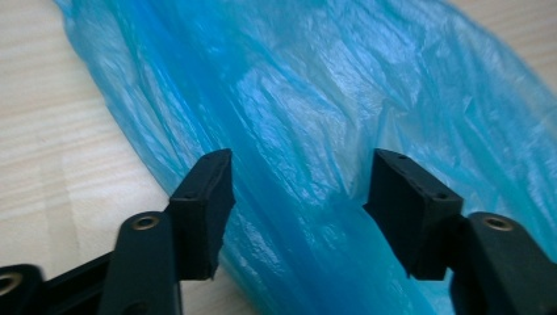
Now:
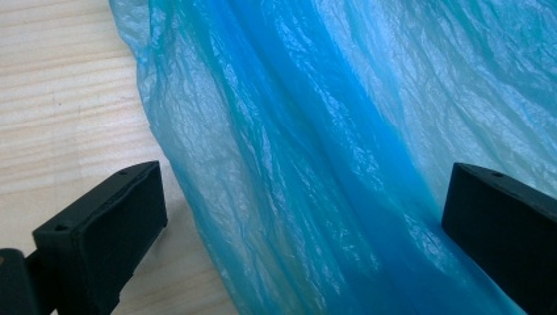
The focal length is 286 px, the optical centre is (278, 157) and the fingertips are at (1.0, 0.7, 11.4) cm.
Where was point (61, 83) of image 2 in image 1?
[42, 122]
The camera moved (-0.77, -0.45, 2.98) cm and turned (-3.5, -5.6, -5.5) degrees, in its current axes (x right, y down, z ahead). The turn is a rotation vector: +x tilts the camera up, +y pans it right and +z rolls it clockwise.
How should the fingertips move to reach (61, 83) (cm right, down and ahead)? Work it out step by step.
In image 1: (42, 122)
Lens distortion: small
Without the rotation = (42, 122) rotated by (3.5, 5.6, 5.5) degrees = (88, 87)
Disparity in x = 88 - 61 = 27 px
Pixels from centre = 88 - 278 = -190 px
Depth = (focal length · move right - pixels from centre · move ahead) / disparity = (286 · (-0.77) - (-190) · 2.98) / 27 = (-220.22 - (-566.2)) / 27 = 345.98 / 27 = 12.8 cm
Right of the camera = (x - centre x) · depth / focal length = (61 - 278) · 12.8 / 286 = -9.7 cm
Down from the camera = (y - centre y) · depth / focal length = (83 - 157) · 12.8 / 286 = -3.3 cm
Offset = (right, down, depth) - fingertips = (-9.7, -3.3, 12.8) - (1.0, 0.7, 11.4) = (-10.7, -4.0, 1.4) cm
Between the fingers? no
